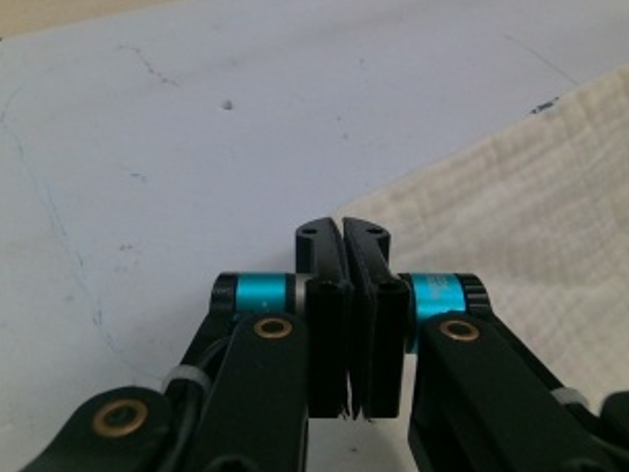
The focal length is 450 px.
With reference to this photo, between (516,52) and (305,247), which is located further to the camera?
(516,52)

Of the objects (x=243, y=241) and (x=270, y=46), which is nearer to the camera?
(x=243, y=241)

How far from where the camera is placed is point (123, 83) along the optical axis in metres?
0.216

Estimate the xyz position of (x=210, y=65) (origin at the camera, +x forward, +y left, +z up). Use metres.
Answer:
(0.233, 0.055, 0.090)

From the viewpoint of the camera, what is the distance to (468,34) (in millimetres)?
288

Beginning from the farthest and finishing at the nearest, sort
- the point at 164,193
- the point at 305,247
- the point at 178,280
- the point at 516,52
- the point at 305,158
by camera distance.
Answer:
1. the point at 516,52
2. the point at 305,158
3. the point at 164,193
4. the point at 178,280
5. the point at 305,247

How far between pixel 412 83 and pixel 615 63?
0.485 feet

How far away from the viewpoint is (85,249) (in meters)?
0.164

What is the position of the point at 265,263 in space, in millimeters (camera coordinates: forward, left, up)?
(173, 19, -11)

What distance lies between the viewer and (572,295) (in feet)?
0.619

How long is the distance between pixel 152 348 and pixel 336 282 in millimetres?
91

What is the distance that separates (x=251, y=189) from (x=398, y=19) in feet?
0.555

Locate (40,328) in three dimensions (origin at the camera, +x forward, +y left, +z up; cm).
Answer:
(14.6, 9.2, -3.1)

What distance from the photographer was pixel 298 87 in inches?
9.21

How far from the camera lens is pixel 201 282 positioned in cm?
16.5

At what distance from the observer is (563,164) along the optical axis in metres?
0.218

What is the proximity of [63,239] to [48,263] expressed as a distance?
11 mm

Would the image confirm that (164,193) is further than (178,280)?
Yes

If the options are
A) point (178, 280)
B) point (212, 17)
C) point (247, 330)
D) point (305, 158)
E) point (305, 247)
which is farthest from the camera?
point (212, 17)

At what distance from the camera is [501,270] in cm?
18.7

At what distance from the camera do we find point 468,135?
23.4cm

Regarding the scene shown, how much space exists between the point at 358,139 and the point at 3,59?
18.0 cm

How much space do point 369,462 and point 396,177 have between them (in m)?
0.121
